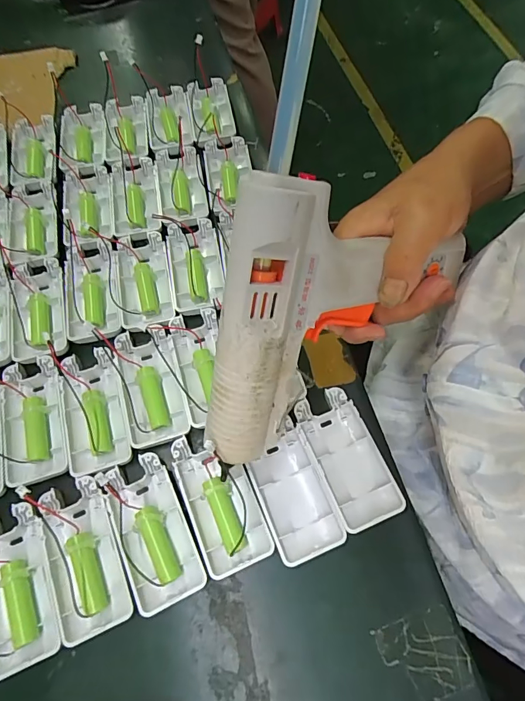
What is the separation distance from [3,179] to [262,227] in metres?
0.340

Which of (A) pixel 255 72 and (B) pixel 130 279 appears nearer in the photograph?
(B) pixel 130 279

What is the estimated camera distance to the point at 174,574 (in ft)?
0.894

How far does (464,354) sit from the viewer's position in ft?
0.825

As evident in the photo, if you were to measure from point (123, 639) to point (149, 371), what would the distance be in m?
0.176

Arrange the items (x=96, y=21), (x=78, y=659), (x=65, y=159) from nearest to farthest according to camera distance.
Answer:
1. (x=78, y=659)
2. (x=65, y=159)
3. (x=96, y=21)

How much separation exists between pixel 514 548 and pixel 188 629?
0.657 ft

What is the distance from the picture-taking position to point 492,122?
273 millimetres

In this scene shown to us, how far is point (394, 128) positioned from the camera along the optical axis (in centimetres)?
143.6

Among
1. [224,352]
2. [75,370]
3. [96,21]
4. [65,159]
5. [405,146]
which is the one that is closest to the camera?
[224,352]

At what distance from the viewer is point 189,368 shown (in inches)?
13.13

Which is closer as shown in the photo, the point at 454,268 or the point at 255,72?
the point at 454,268

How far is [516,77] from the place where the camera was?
28.9 cm

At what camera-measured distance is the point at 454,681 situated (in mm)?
255

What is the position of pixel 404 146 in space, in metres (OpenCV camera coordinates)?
(0.491, -0.709, 1.441)

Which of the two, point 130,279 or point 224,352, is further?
point 130,279

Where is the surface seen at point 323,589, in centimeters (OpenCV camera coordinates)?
(4.0, 15.6, 27.7)

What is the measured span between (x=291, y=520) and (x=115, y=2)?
616mm

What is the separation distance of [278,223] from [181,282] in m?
0.185

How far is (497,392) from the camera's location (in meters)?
0.244

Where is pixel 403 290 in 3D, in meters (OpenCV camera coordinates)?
(0.083, -0.036, 0.246)

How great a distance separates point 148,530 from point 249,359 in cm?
14.3

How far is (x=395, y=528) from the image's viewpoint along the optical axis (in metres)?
0.281
